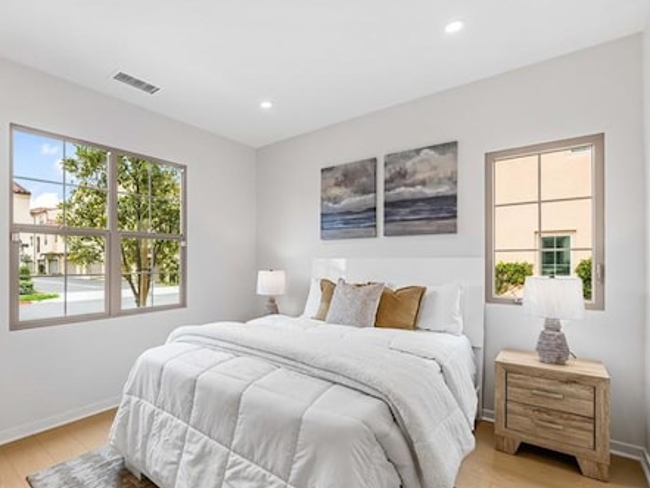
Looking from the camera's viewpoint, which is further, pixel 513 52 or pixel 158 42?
pixel 513 52

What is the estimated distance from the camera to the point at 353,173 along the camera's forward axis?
375 cm

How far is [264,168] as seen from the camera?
176 inches

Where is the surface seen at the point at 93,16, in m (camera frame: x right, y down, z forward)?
(-1.38, -1.34, 2.03)

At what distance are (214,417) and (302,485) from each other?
505 mm

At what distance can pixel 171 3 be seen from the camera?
1996mm

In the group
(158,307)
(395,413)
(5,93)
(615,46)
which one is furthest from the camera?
(158,307)

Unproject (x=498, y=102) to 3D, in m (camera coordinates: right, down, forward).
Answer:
(1.29, -1.08, 3.12)

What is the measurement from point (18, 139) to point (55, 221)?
0.64 meters

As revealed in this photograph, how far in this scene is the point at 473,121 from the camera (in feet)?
10.5

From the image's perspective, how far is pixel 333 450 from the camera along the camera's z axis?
1.28m

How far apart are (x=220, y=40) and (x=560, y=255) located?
9.25 feet

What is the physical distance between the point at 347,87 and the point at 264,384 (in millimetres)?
2516

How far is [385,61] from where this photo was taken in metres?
2.80

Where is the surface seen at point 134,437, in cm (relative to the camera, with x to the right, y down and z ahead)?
(-105, 106, 183)

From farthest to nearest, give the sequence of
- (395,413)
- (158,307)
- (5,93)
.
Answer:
(158,307), (5,93), (395,413)

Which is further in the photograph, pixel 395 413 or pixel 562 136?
pixel 562 136

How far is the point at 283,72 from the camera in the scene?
9.41 ft

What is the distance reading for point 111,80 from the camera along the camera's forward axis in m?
2.71

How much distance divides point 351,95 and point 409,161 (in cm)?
77

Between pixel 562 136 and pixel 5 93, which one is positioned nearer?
pixel 5 93

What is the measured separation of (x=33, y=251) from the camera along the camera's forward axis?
246 centimetres

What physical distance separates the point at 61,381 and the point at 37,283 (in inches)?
30.6
